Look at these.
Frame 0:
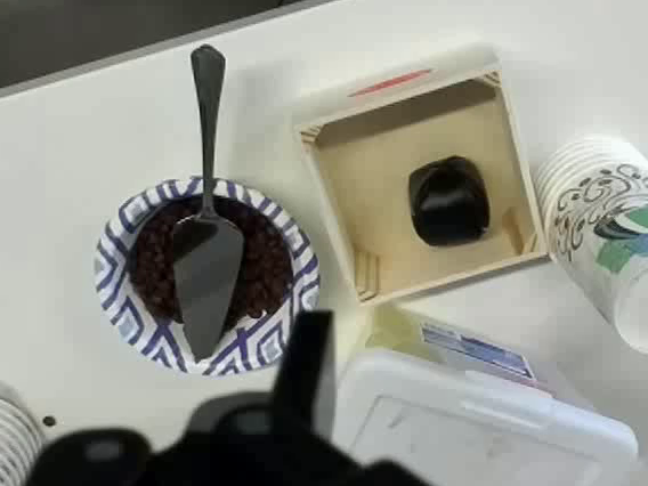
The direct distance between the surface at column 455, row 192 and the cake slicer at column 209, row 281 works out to 6.9 inches.
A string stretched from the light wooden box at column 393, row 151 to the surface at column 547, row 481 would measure 9.4 inches.
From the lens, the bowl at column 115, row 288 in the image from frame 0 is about 22.8 inches away.
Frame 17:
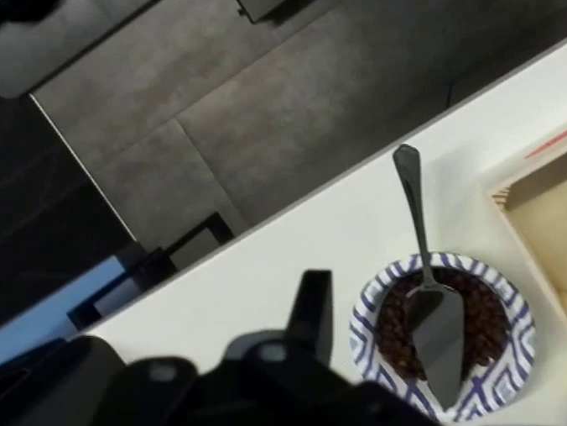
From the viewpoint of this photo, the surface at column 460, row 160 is 18.5 inches away.
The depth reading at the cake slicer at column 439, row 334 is 18.8 inches.
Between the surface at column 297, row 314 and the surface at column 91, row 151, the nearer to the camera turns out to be the surface at column 297, row 314.
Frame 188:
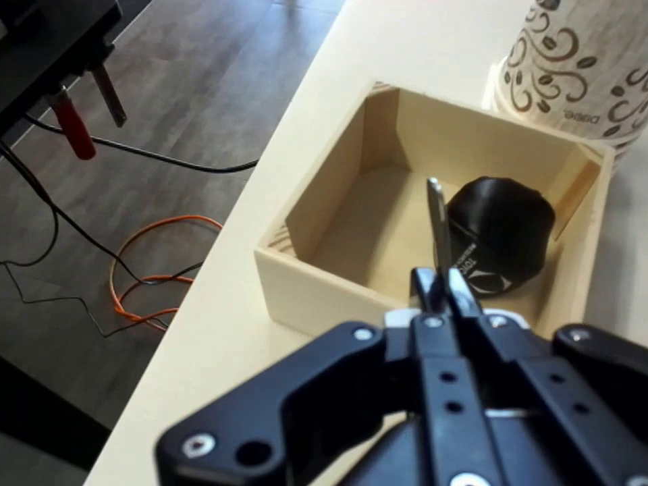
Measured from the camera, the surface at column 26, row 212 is 54.1 inches away.
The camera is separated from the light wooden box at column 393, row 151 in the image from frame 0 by 22.2 inches.
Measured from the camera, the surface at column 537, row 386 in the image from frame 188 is 3.6 inches away.
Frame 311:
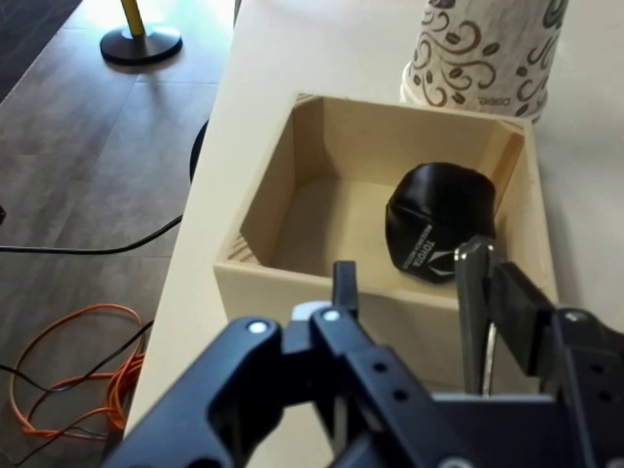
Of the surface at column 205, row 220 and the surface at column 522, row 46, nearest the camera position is the surface at column 522, row 46.
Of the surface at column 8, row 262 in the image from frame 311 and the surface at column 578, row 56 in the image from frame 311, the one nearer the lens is the surface at column 578, row 56 in the image from frame 311.
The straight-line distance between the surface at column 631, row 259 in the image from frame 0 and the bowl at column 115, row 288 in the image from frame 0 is 13.3 inches.
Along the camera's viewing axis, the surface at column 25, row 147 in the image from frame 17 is 64.9 inches out.
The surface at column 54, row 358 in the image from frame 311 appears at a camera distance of 45.3 inches.
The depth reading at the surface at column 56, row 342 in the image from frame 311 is 46.4 inches.
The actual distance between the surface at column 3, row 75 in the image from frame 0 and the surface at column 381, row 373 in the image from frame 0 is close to 47.2 inches.
